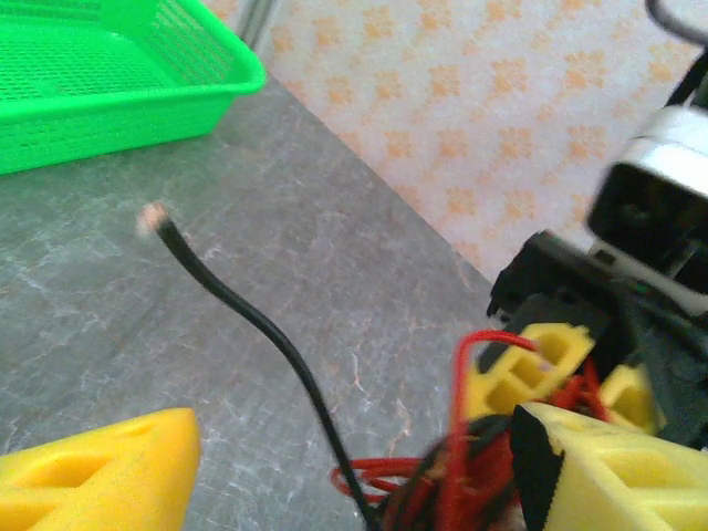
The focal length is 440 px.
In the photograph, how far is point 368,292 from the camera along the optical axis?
51.0 centimetres

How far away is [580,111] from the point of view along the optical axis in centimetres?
58.1

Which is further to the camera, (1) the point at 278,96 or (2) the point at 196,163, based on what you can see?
(1) the point at 278,96

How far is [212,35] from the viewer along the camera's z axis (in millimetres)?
524

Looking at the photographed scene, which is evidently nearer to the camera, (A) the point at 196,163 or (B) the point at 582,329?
(B) the point at 582,329

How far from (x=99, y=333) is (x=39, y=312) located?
4.2 centimetres

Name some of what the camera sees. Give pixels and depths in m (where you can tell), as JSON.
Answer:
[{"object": "cables", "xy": [465, 476]}, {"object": "green basket", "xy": [99, 76], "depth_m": 0.494}]

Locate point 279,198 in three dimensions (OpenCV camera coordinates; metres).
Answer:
(-0.085, -0.083, 0.534)

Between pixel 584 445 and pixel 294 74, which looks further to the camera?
pixel 294 74

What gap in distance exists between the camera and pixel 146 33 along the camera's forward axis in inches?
21.98

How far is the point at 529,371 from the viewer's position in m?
0.146

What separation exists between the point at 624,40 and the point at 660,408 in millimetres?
568

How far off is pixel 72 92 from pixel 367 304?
39.1 centimetres

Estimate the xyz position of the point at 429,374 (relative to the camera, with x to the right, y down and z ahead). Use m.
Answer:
(0.089, 0.118, 0.477)

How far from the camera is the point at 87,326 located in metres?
0.323

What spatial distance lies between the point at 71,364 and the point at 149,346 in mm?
53

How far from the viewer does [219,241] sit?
442mm

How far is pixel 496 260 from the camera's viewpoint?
72.0cm
